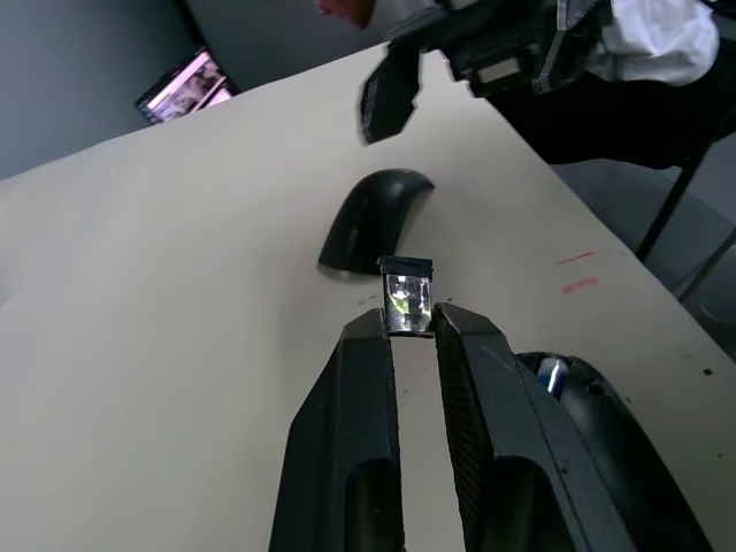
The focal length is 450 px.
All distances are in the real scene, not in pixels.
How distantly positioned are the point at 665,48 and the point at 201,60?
88.1 centimetres

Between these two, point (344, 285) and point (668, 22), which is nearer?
point (344, 285)

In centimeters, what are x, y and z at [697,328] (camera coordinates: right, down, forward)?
(15.9, 2.4, 21.4)

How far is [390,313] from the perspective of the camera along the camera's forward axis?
0.105 meters

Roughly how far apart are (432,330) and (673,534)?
0.391 feet

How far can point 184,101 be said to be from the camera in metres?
0.929

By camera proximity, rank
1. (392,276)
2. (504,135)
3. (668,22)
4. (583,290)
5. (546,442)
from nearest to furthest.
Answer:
1. (546,442)
2. (392,276)
3. (583,290)
4. (504,135)
5. (668,22)

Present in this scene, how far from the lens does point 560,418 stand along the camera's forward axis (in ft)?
0.216

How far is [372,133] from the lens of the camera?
239 mm

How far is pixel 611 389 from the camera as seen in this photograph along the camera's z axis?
7.10 inches

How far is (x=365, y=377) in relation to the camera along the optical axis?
0.230 feet

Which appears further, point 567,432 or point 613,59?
point 613,59

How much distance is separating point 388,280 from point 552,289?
176mm

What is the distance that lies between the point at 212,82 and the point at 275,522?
108.8 centimetres

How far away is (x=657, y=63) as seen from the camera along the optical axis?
733mm

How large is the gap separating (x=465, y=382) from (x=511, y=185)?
0.281m

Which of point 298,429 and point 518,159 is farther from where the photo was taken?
point 518,159

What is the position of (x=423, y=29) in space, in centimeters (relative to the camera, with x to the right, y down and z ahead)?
(2.8, -12.5, 22.4)

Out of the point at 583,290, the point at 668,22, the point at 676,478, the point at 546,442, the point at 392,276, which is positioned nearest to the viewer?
the point at 546,442

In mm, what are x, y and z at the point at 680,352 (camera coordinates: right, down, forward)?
(147, 35, 209)

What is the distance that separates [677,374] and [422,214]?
0.188 meters

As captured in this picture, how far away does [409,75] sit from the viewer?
10.18 inches

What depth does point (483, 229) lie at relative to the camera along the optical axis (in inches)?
11.91
